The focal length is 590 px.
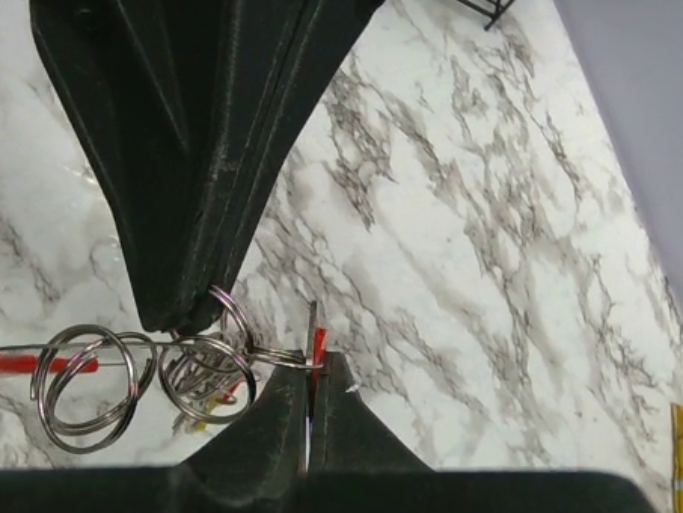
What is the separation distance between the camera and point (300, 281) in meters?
0.499

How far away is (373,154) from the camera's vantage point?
55.6 centimetres

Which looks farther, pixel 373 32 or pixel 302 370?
pixel 373 32

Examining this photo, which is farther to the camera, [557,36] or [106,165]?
[557,36]

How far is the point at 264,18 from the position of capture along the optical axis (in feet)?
0.371

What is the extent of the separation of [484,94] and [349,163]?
0.183m

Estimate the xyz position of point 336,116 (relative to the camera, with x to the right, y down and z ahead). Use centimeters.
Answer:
(-0.4, -12.8, 55.3)

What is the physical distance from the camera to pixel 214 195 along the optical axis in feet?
0.387

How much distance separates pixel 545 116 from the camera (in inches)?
25.47

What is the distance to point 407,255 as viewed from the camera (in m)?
0.542

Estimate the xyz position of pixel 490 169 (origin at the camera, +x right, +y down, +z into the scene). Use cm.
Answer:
(15.0, -8.7, 60.1)

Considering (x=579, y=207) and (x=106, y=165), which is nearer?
(x=106, y=165)

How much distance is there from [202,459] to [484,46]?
2.089ft

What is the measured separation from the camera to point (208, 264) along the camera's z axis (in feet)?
0.401

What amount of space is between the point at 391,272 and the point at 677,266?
0.345 metres

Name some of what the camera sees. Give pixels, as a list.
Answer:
- rings (205, 361)

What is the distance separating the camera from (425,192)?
1.858ft

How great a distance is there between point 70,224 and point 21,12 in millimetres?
177
